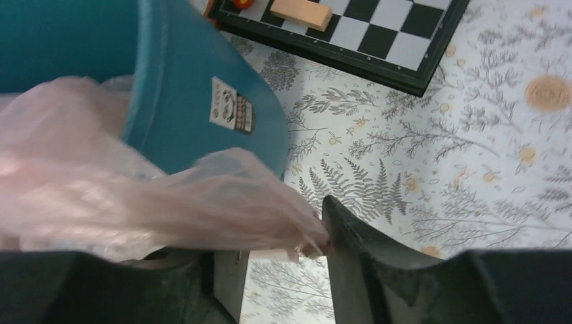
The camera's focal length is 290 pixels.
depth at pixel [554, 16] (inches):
12.0
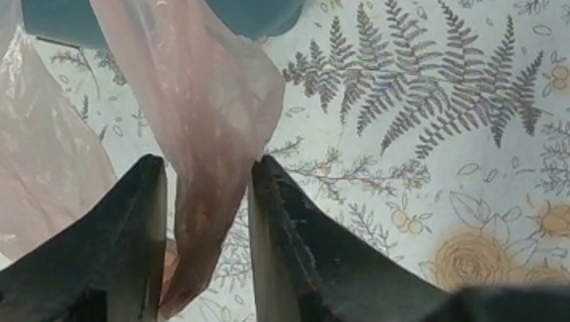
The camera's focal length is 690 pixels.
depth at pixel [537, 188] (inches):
16.4
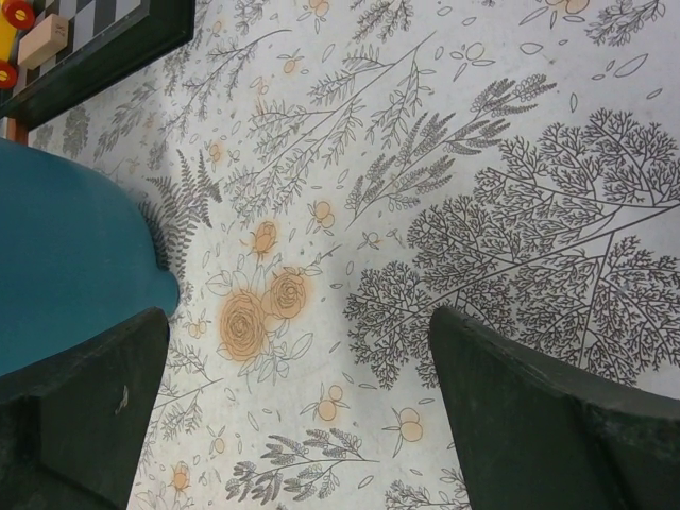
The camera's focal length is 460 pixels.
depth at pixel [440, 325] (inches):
5.6
